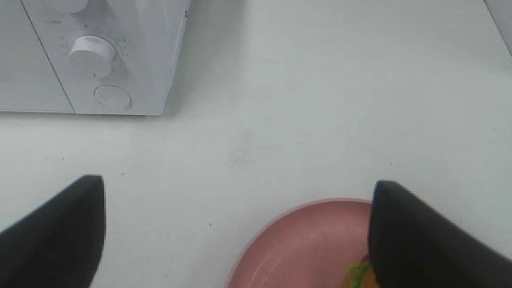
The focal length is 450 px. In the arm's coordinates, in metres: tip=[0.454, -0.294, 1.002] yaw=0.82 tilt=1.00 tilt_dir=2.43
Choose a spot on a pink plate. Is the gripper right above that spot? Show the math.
Pink plate: pixel (290, 276)
Spot straight below the gripper: below the image
Gap right in the image ≈ 0.031 m
Gap up in the image ≈ 0.051 m
Image right, in the arm's axes = (cos(yaw), sin(yaw)) = (cos(0.82), sin(0.82)) = (0.682, 0.731)
Image up, in the arm's axes = (-sin(yaw), cos(yaw)) = (-0.731, 0.682)
Move = gap right × image right + gap up × image up = 0.031 × (0.682, 0.731) + 0.051 × (-0.731, 0.682) = (-0.016, 0.057) m
Target = tip + move = (0.454, -0.294) + (-0.016, 0.057) = (0.438, -0.237) m
Length of the move = √((-0.016)² + 0.057²) = 0.059 m
Lined up (within 0.02 m)? 0.059 ≥ 0.02, so no
